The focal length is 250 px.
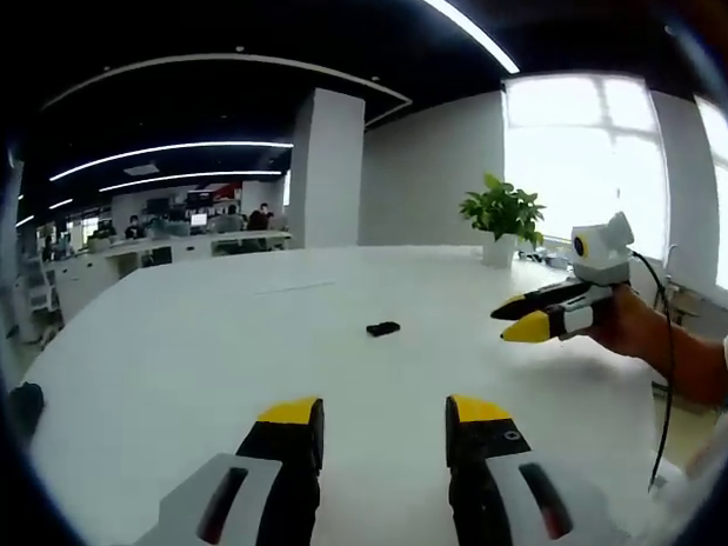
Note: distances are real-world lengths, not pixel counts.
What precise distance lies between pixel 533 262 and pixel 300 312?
1.109m

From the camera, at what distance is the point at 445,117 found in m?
2.414

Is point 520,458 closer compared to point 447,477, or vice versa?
point 520,458

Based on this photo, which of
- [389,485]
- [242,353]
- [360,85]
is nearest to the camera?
[389,485]

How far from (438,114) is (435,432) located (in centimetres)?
321.4

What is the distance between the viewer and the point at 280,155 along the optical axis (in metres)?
4.814

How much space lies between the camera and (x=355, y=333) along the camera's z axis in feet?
0.981

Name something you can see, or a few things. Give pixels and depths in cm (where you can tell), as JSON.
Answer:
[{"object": "white table", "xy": [166, 353]}, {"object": "white pillar", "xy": [325, 171], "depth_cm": 245.8}, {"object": "potted green plant", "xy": [502, 214], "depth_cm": 80.1}, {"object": "small black plastic buckle", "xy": [382, 330], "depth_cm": 29.7}]

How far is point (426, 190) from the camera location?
2.808 metres

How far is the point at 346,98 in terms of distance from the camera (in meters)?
2.300

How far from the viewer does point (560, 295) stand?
0.751ft

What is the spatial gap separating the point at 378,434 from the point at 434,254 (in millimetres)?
955

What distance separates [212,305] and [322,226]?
2.329 m

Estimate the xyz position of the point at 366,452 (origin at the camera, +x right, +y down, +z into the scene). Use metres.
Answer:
(0.000, 0.113, 0.127)

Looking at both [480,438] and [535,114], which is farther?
[535,114]

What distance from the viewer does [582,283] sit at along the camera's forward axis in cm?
21.4

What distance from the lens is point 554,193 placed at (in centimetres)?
170.0

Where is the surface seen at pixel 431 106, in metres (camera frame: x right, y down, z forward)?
(0.807, -2.098, 2.523)
